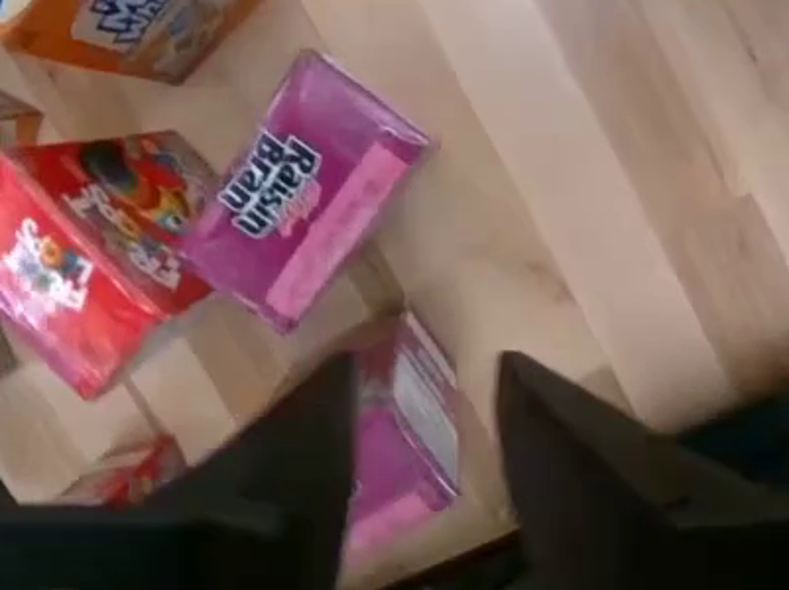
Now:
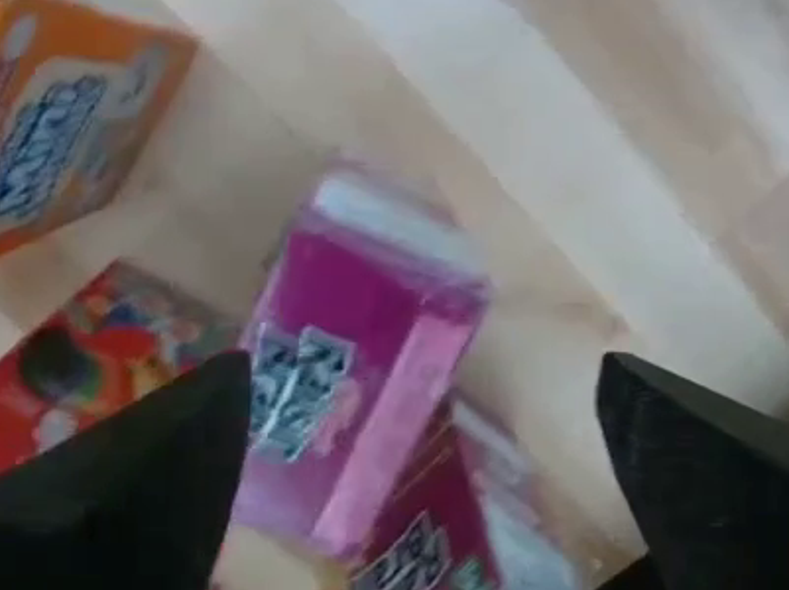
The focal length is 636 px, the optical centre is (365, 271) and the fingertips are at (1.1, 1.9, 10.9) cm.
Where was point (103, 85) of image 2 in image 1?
out of view
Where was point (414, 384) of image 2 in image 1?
[358, 194]
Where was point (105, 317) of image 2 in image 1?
[152, 155]
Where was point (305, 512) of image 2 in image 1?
[261, 282]
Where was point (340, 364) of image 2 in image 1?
[309, 168]
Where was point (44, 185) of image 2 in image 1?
[138, 25]
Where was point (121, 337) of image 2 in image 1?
[159, 171]
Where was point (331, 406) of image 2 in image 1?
[297, 197]
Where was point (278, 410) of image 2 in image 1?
[259, 193]
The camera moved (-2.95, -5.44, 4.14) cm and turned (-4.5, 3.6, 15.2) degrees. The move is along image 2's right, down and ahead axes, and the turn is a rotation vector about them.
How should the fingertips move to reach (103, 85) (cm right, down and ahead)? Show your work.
Match in image 1: out of view, so can't triangulate
Depth ≈ 16.3 cm
Right of the camera = (x - centre x) × depth / focal length = (103 - 365) × 16.3 / 636 = -6.7 cm
Down from the camera = (y - centre y) × depth / focal length = (85 - 271) × 16.3 / 636 = -4.8 cm
From the fingertips = (right, down, depth) - fingertips = (-6.7, -4.8, 16.3) - (1.1, 1.9, 10.9) = (-7.8, -6.7, 5.4) cm
If I closed now, would that point be between the fingertips? no
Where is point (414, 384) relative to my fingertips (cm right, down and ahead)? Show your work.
Match in image 1: (358, 194)
Lens distortion: small
Corrected for the turn = (358, 194) rotated by (4.5, -3.6, -15.2) degrees = (291, 153)
Disparity in y = 153 - 384 = -231 px
Pixels from centre = 153 - 271 = -118 px
Depth = (focal length × move down - pixels from centre × move ahead) / disparity = (636 × (-5.44) - (-118) × 4.14) / (-231) = (-3459.84 - (-488.52)) / (-231) = -2971.32 / (-231) = 12.9 cm
Right of the camera = (x - centre x) × depth / focal length = (414 - 365) × 12.9 / 636 = 1.0 cm
Down from the camera = (y - centre y) × depth / focal length = (384 - 271) × 12.9 / 636 = 2.3 cm
From the fingertips = (right, down, depth) - fingertips = (1.0, 2.3, 12.9) - (1.1, 1.9, 10.9) = (-0.1, 0.4, 2.0) cm
If I closed now, would that point be between the fingertips? no
